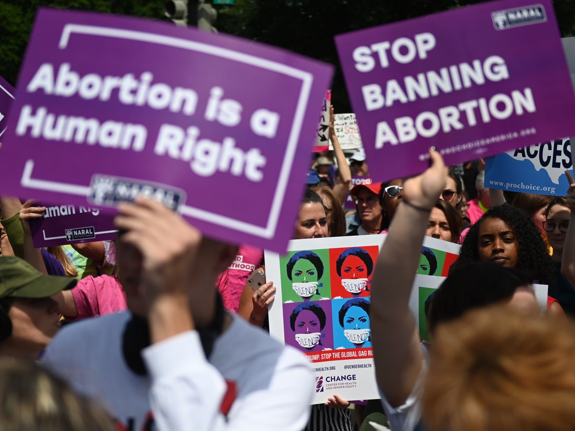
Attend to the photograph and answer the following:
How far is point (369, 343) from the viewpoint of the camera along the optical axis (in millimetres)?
8032

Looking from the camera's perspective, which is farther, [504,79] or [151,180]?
[504,79]

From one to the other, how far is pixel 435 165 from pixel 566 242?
362 centimetres

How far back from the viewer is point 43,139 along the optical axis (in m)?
3.71

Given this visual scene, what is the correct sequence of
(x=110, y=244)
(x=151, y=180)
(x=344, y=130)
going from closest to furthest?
(x=151, y=180) → (x=110, y=244) → (x=344, y=130)

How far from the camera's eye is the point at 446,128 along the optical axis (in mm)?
4548

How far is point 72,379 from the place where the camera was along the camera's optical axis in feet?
10.3

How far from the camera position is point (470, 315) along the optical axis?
3.13 meters

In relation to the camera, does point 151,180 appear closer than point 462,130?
Yes

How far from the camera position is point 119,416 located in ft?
11.3

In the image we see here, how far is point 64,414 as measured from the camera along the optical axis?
2.67 m

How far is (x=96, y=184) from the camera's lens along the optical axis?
3.57 m

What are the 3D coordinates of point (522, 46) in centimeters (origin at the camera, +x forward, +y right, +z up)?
(466, 74, 53)

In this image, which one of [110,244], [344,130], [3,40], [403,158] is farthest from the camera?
[3,40]

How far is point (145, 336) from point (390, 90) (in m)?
1.40

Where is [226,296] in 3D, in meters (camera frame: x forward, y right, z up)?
(8.58, -0.35, -0.47)

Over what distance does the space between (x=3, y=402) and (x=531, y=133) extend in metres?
2.45

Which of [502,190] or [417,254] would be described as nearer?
[417,254]

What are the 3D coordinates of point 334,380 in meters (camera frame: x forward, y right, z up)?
(7.77, 0.25, -0.86)

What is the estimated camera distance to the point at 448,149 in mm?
4520

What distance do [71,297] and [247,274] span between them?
1519 millimetres

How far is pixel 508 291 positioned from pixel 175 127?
1404 mm

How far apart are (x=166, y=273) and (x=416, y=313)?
13.1 ft
